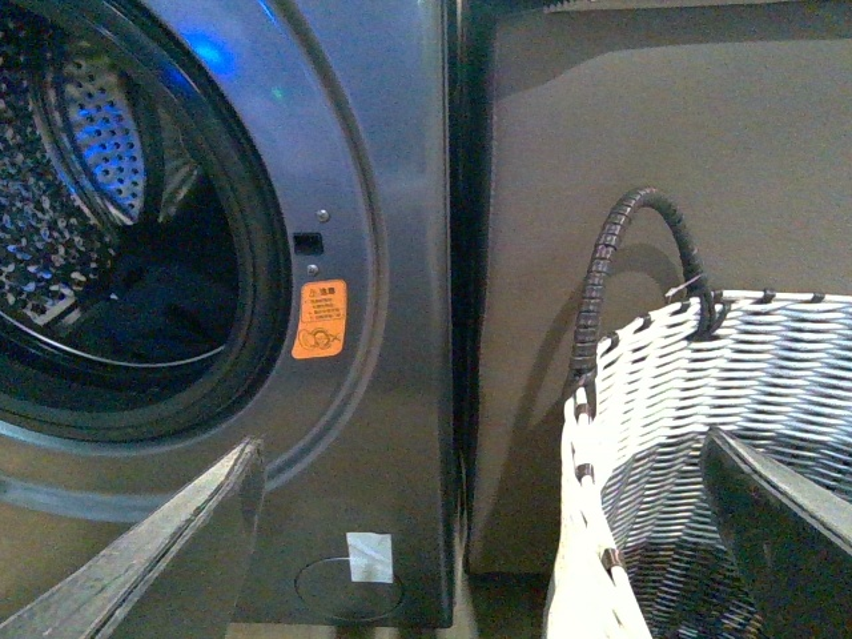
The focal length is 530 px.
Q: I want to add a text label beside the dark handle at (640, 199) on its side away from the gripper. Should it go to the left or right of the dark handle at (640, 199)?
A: right
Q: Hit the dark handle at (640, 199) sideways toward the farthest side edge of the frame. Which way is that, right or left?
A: left
